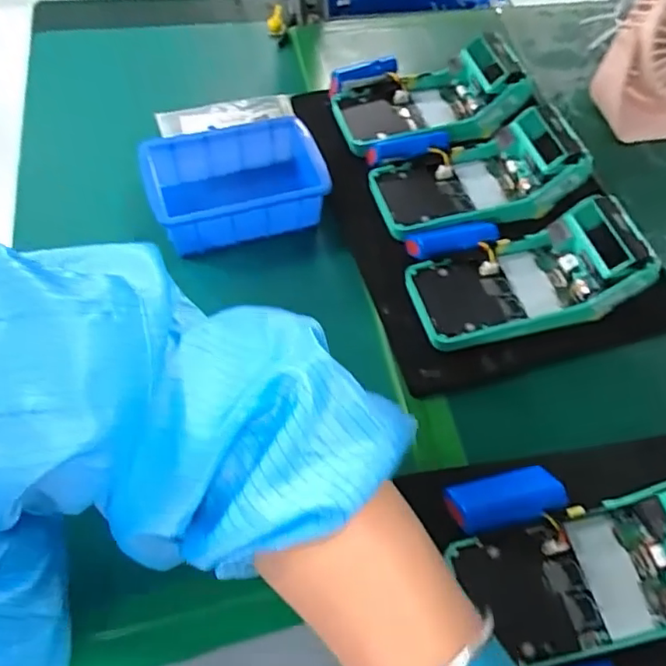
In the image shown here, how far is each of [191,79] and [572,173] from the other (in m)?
0.417

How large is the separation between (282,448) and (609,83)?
0.522 m

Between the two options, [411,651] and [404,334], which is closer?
[411,651]

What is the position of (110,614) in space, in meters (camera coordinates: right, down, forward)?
(-0.133, 0.168, 0.351)

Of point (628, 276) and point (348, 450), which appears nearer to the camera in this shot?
point (348, 450)

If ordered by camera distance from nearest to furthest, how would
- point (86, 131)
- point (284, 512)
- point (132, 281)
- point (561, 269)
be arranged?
point (284, 512), point (132, 281), point (561, 269), point (86, 131)

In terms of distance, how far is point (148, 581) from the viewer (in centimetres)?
36.3

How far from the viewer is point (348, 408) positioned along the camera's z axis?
0.242m

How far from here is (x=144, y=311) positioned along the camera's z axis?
23.9 cm

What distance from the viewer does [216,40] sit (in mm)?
620

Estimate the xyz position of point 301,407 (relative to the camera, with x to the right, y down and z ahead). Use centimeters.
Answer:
(-1.2, 2.9, 22.9)

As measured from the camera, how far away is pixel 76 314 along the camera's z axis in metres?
0.223

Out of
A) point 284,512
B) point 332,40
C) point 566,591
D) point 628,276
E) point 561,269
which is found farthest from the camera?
point 332,40

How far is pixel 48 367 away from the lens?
210mm

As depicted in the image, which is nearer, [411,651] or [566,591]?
[411,651]

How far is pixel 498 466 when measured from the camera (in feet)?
1.274

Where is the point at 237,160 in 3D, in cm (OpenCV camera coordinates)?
(-8.5, -15.4, 52.4)

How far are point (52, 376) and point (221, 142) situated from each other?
0.348 metres

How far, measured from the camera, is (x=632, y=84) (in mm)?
549

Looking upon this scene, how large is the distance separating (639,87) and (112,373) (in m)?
0.554

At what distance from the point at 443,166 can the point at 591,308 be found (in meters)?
0.172

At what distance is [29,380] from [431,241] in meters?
0.328

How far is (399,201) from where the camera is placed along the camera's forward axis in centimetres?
49.8
